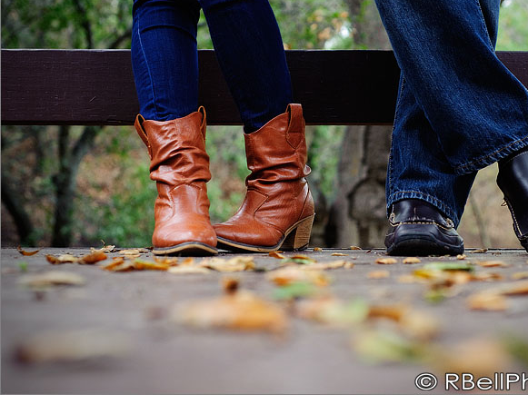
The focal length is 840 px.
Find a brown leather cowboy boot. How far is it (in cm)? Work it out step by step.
Position in the image: (180, 184)
Edge pixels: (174, 119), (189, 255)
Size in pixels = sqrt((189 - 174)**2 + (255 - 119)**2) = 137 px
Actual size ~ 20.8 cm
Distance = focal length * actual size / size in pixels = 840 * 20.8 / 137 = 127.5 cm
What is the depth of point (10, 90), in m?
1.603
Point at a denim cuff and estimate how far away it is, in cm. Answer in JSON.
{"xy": [500, 153], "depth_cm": 126.7}
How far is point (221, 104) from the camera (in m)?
1.613
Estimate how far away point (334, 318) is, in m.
0.826
